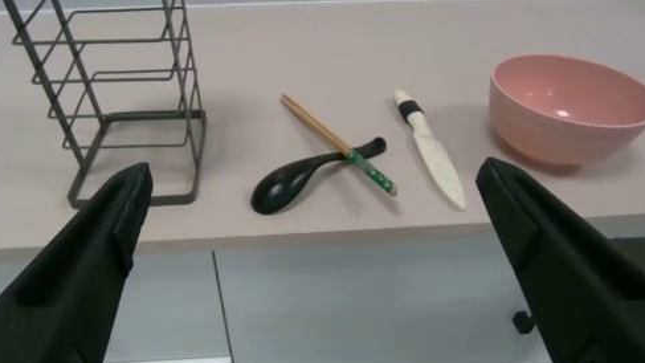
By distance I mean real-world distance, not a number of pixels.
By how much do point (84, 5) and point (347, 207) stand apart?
0.675 metres

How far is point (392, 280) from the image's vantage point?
45.1 centimetres

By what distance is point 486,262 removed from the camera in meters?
0.451

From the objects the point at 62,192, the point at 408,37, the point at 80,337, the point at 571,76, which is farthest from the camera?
the point at 408,37

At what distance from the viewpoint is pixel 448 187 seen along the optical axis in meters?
0.422

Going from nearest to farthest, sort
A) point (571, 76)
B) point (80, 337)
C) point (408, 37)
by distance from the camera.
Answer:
point (80, 337) < point (571, 76) < point (408, 37)

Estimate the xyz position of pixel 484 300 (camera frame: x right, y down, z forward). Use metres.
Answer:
(0.179, 0.133, 0.499)

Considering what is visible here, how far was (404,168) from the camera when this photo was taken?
1.482 feet

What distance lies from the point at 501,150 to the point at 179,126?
35.6 centimetres

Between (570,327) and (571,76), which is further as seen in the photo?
(571,76)

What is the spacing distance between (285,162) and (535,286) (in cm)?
35.8

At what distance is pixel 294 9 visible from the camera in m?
0.806

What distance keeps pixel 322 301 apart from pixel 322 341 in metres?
0.087

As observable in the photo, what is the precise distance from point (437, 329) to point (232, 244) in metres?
0.297

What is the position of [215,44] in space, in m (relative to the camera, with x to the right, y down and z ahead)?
(-0.169, -0.213, 0.676)

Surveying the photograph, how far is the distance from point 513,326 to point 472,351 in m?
0.067

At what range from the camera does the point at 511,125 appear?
1.452ft

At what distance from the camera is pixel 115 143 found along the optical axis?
1.505 ft

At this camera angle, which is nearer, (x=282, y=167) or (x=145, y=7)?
(x=282, y=167)

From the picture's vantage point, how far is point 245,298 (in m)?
0.440

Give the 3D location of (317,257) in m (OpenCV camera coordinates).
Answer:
(-0.007, 0.072, 0.409)

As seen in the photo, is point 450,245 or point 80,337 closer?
point 80,337

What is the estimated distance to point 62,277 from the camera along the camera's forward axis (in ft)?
0.274
